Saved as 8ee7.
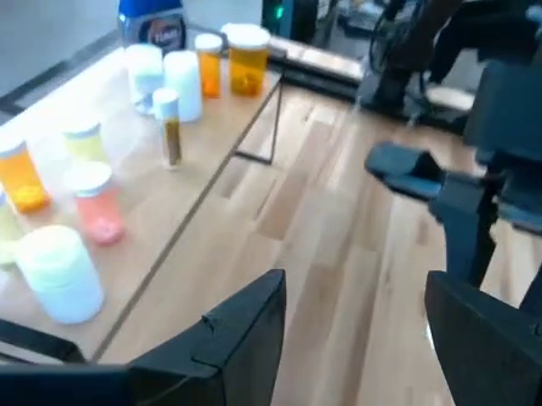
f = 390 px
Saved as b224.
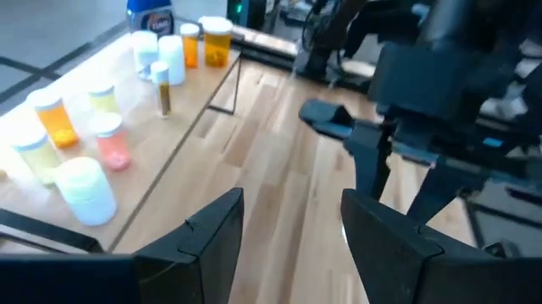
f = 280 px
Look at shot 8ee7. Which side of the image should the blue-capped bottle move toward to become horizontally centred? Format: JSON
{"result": "right"}
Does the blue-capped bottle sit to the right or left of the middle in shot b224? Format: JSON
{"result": "left"}
